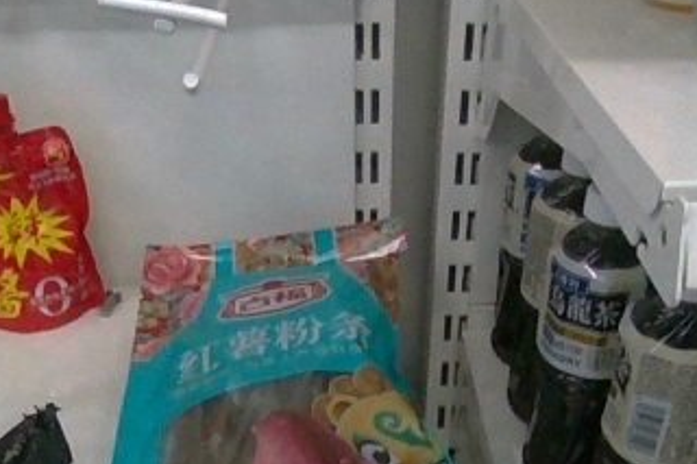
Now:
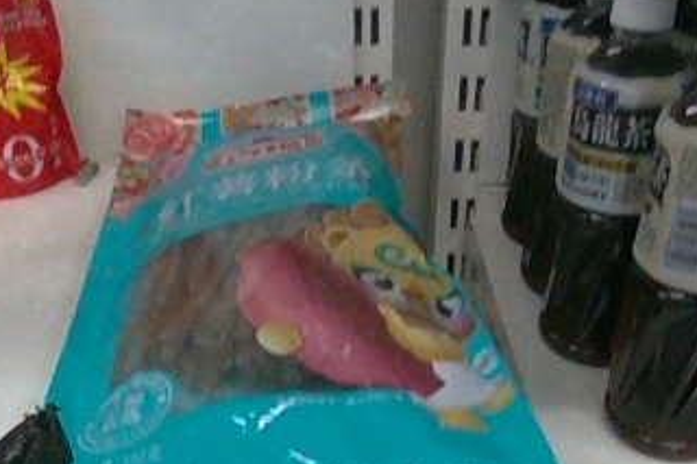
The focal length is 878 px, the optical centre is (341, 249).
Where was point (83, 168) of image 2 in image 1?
[107, 299]
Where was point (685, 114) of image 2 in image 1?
[643, 325]
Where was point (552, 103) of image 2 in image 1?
[534, 260]
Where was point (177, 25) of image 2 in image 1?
[193, 170]
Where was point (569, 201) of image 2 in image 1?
[548, 362]
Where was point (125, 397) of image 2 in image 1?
out of view
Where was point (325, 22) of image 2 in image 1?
[329, 165]
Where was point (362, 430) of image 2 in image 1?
out of view
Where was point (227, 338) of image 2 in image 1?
out of view
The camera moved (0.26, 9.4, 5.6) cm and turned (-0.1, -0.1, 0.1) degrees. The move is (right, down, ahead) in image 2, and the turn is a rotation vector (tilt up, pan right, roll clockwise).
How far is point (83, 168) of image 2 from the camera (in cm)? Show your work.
In image 1: (107, 299)
Lens distortion: small
Without the rotation = (107, 299) rotated by (0.1, 0.1, -0.1) degrees = (109, 298)
Disparity in y = 298 - 168 = 130 px
Pixels from centre = 298 - 249 = 49 px
Depth = (focal length * move down - pixels from centre * move ahead) / disparity = (878 * 9.4 - 49 * 5.6) / 130 = (8253.2 - 274.4) / 130 = 7978.8 / 130 = 61.4 cm
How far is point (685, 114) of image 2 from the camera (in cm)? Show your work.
In image 1: (643, 325)
Lens distortion: small
Without the rotation = (643, 325) rotated by (0.1, 0.1, -0.1) degrees = (645, 323)
Disparity in y = 323 - 114 = 209 px
Pixels from centre = 323 - 249 = 74 px
Depth = (focal length * move down - pixels from centre * move ahead) / disparity = (878 * 9.4 - 74 * 5.6) / 209 = (8253.2 - 414.4) / 209 = 7838.8 / 209 = 37.5 cm
